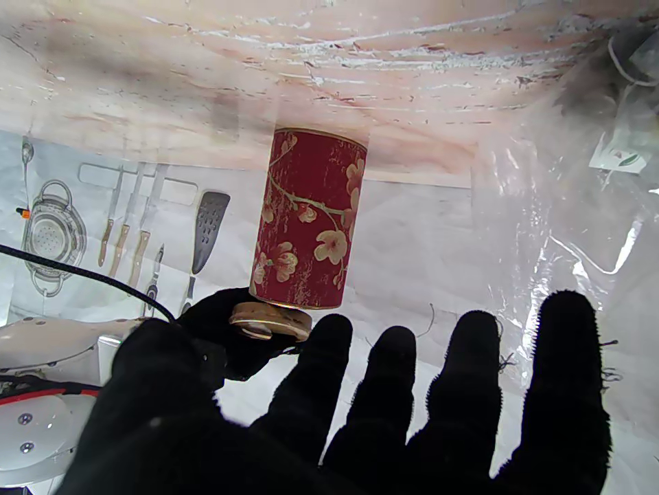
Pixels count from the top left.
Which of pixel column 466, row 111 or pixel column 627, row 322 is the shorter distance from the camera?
pixel column 466, row 111
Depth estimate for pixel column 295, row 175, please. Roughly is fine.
14 inches
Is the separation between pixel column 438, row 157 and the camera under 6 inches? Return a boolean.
false
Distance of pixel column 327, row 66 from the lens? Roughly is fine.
9 inches
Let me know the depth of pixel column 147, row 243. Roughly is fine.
33 inches
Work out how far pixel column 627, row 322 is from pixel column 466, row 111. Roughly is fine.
13 inches
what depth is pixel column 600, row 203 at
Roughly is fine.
6 inches
